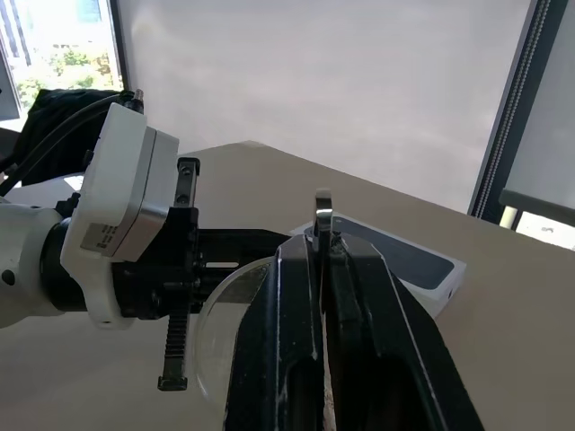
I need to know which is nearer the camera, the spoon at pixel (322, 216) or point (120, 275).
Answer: spoon at pixel (322, 216)
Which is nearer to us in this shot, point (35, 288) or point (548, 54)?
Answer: point (35, 288)
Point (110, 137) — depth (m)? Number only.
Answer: 0.132
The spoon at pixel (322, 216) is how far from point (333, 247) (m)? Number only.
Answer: 0.007
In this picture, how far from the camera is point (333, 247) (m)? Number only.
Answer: 0.081
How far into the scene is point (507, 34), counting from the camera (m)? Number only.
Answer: 0.626
